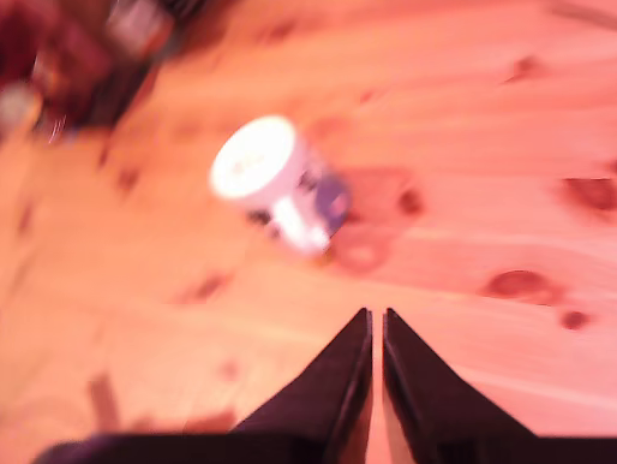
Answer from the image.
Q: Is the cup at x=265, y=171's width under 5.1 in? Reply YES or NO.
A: YES.
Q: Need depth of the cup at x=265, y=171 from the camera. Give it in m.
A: I'd say 0.394 m.
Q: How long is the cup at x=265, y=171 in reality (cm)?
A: close to 11.0 cm
